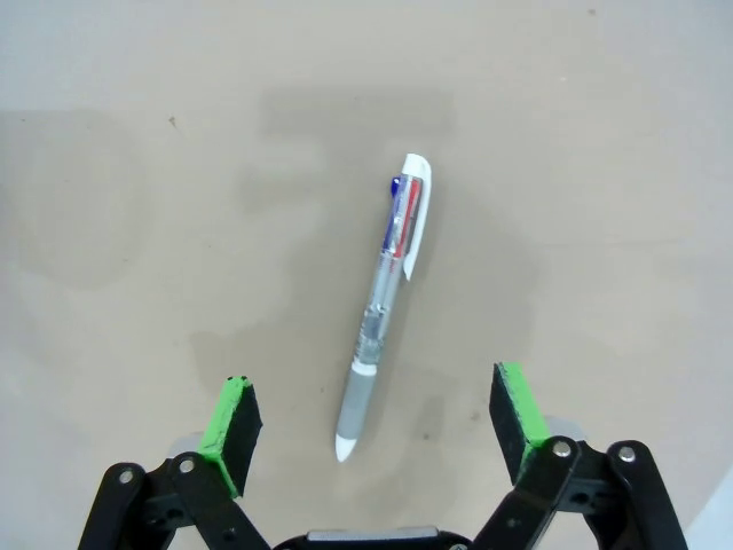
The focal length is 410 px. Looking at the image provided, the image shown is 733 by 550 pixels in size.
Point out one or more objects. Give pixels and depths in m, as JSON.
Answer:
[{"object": "silvery pen", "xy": [388, 303], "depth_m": 0.171}]

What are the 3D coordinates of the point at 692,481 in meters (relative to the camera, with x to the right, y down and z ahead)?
(0.274, 0.167, 0.241)

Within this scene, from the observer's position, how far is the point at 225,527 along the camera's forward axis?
0.232 feet

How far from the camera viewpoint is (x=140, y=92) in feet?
0.466

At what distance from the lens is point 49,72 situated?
0.133 meters

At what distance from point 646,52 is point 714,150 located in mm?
70

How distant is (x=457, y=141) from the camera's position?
6.22 inches

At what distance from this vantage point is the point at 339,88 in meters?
0.149

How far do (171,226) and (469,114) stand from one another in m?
0.131

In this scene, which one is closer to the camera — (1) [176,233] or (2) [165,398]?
(1) [176,233]

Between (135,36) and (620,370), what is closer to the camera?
(135,36)

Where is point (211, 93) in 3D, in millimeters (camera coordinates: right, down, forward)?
(-62, -76, 145)

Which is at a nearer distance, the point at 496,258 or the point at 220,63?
the point at 220,63

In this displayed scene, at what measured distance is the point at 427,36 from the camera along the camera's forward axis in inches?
5.72

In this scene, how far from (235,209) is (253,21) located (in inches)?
3.08

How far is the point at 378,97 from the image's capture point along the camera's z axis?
0.496ft

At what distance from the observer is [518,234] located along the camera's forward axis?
0.170 m

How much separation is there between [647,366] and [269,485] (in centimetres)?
22.1
